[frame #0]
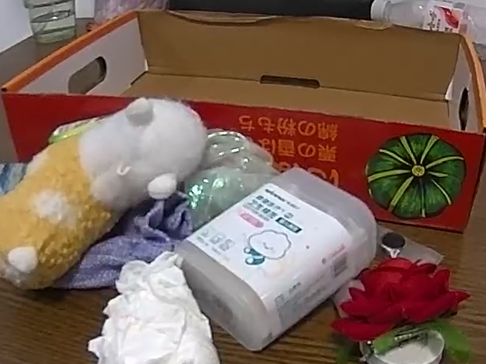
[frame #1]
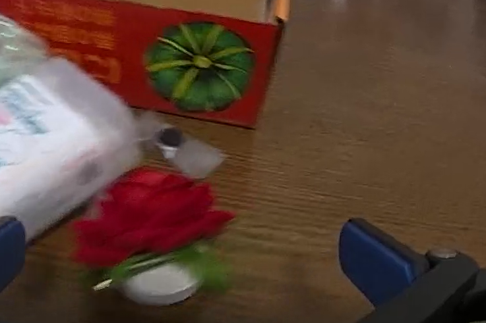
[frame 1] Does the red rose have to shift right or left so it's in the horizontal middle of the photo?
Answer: right
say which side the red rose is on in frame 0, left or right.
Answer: right
